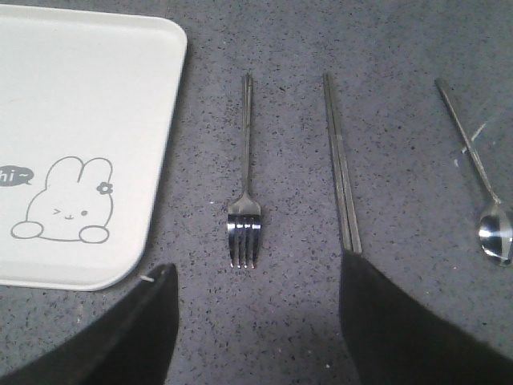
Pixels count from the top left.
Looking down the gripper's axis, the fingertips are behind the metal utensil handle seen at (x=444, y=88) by 28.4 cm.
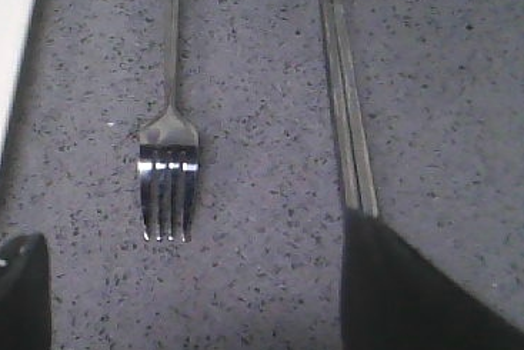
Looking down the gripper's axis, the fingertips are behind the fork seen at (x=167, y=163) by 15.8 cm.
